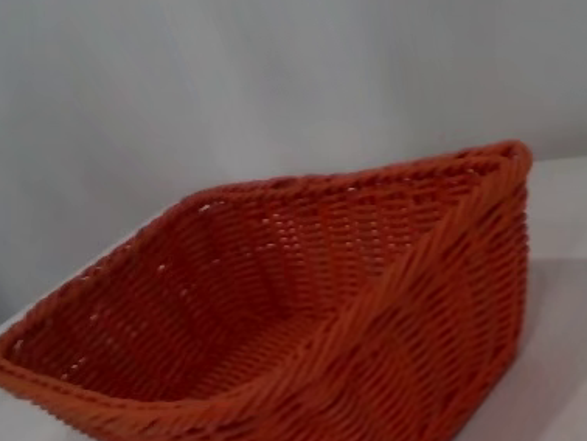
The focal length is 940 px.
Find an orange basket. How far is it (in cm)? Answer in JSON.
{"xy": [291, 292], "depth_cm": 59.0}
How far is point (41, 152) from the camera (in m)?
1.162
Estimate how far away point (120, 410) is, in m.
0.400
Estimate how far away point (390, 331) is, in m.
0.369
